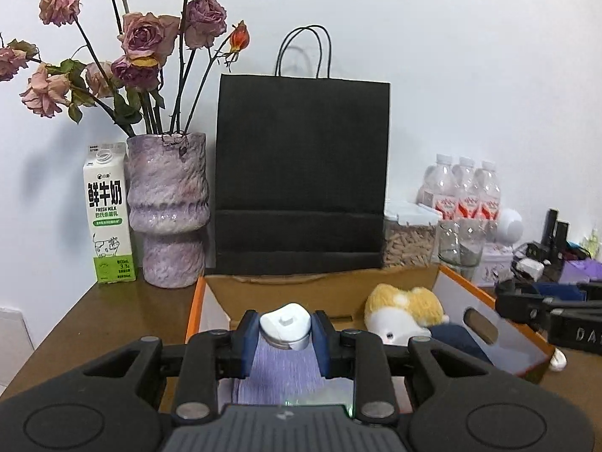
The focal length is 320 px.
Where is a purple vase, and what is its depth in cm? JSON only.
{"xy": [167, 199], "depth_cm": 42.6}
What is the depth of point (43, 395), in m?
0.051
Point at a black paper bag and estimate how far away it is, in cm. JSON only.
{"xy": [301, 147], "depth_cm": 44.2}
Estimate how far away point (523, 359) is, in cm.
24.2
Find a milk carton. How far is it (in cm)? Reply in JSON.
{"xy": [104, 168], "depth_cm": 43.4}
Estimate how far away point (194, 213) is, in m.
0.460
